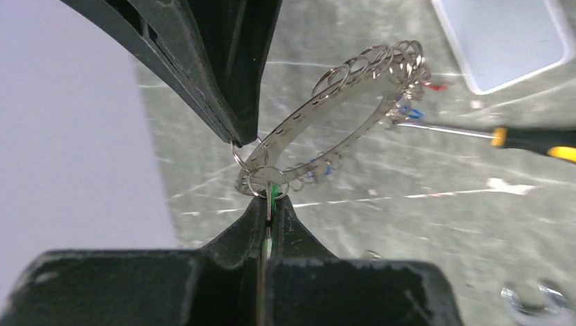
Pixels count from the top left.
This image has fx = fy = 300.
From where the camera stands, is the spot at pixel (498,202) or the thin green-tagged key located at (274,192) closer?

thin green-tagged key located at (274,192)

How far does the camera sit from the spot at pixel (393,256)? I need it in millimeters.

359

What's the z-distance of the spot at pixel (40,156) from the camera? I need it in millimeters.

476

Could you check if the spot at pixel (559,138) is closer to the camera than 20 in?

yes

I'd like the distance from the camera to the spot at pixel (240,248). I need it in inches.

3.2

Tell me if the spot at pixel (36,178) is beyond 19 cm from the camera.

yes

